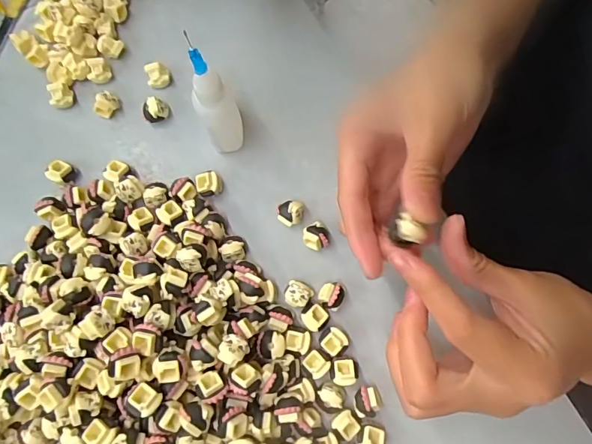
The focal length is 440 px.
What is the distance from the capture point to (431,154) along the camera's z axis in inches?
8.30

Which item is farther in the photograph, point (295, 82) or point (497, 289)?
point (295, 82)

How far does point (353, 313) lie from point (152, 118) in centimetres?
18.2

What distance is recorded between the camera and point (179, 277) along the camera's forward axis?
0.24 metres

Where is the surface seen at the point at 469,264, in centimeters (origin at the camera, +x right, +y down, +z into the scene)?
(8.1, 2.0, 20.5)

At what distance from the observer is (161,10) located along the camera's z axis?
0.32 m

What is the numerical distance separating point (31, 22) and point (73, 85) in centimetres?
6.1

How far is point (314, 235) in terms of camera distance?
0.27 metres

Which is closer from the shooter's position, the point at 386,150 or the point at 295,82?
the point at 386,150

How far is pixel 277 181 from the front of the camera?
0.29m

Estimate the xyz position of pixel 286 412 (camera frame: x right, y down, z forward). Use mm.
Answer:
(-5, 103, 235)

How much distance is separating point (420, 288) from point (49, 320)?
0.19 metres

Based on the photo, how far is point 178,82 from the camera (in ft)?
1.01

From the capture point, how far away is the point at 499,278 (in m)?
0.21

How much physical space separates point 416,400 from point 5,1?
38.9 centimetres

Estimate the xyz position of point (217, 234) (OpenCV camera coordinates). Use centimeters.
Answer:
(-4.8, 0.8, 27.1)

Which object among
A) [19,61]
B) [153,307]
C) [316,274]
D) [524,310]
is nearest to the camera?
[524,310]

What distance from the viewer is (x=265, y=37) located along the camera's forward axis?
319 millimetres

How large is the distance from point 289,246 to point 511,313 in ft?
0.43

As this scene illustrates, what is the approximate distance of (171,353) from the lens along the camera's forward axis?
226mm

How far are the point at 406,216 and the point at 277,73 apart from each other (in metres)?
0.16

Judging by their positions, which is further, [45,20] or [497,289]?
[45,20]

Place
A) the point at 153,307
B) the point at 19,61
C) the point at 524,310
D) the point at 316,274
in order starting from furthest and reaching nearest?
the point at 19,61
the point at 316,274
the point at 153,307
the point at 524,310
